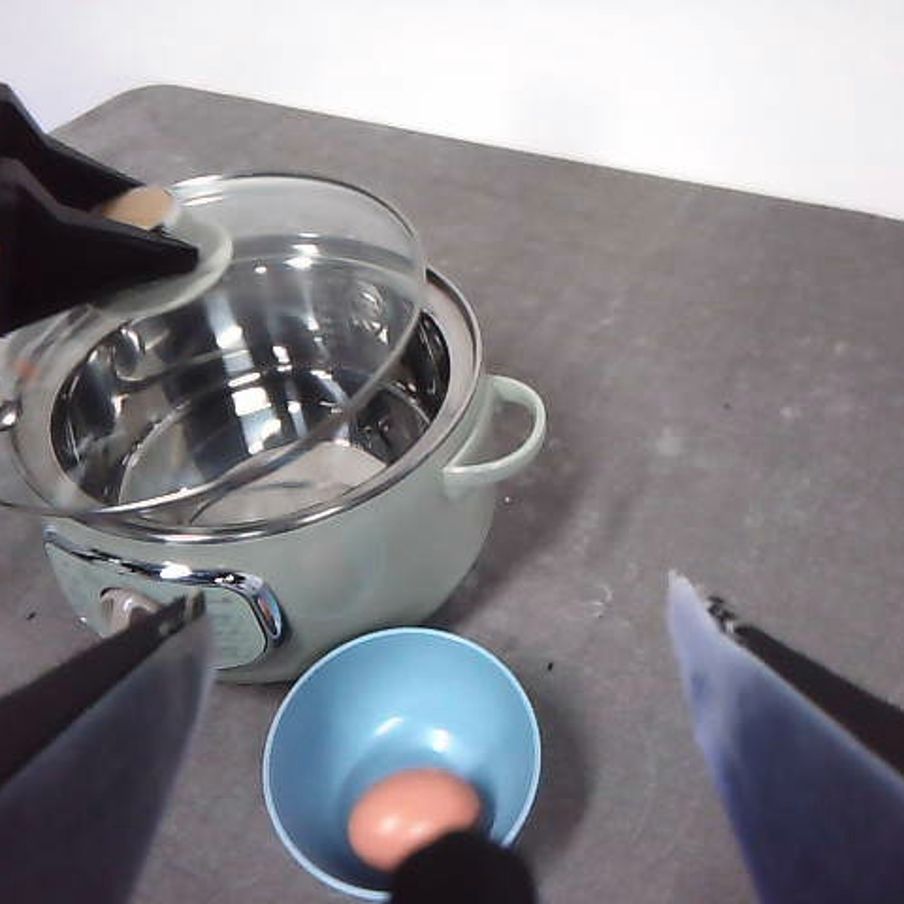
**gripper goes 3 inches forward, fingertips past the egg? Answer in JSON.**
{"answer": false}

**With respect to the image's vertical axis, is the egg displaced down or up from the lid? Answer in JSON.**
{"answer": "down"}

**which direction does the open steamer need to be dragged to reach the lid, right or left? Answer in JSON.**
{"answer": "left"}

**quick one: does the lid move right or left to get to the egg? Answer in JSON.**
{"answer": "right"}

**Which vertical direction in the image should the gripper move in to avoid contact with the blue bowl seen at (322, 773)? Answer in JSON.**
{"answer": "up"}

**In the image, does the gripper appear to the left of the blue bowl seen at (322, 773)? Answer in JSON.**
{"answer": false}

